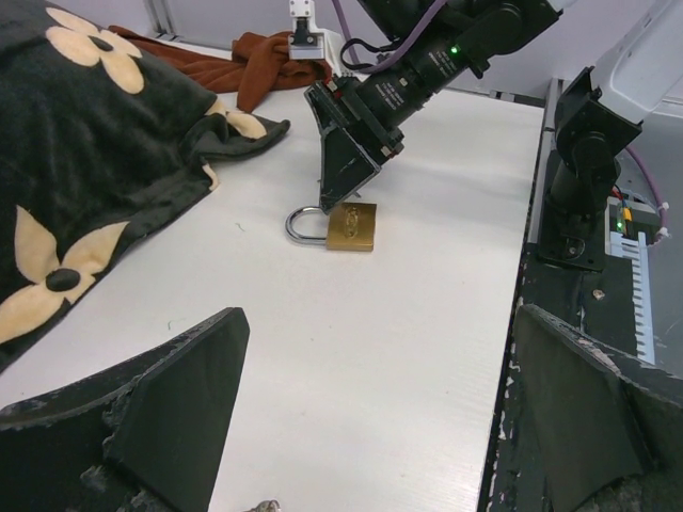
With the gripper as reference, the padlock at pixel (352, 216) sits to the left.
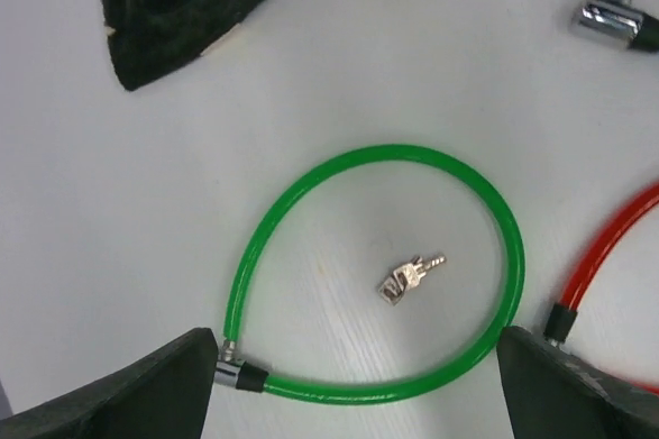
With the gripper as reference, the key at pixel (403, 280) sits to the right.
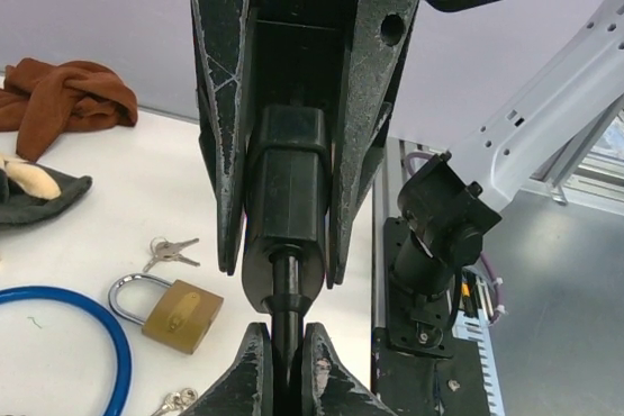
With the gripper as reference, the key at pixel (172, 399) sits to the left.
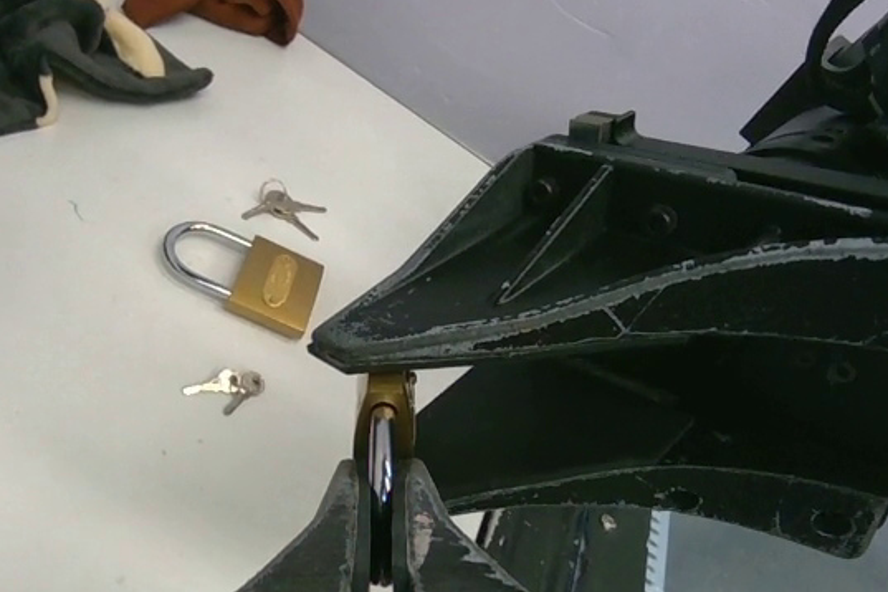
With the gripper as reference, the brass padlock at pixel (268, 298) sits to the left.
